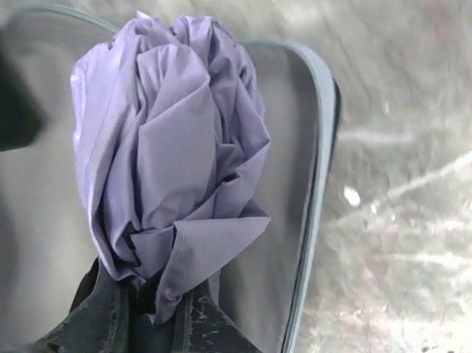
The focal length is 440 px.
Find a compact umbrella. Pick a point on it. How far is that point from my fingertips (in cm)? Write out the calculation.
Where the fingertips would meet: at (166, 272), depth ≈ 14.9 cm
Compact umbrella: at (171, 128), depth ≈ 9.7 cm
Ahead = object depth - fingertip depth = 9.7 - 14.9 = -5.2 cm
Right of the fingertips ≈ 0.3 cm
Down from the fingertips ≈ -3.8 cm
Distance = sqrt(ahead^2 + right^2 + down^2) = sqrt((-5.2)^2 + 0.3^2 + (-3.8)^2) = 6.4 cm
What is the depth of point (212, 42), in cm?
11.0
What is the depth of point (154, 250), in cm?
10.6
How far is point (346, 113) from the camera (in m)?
0.181
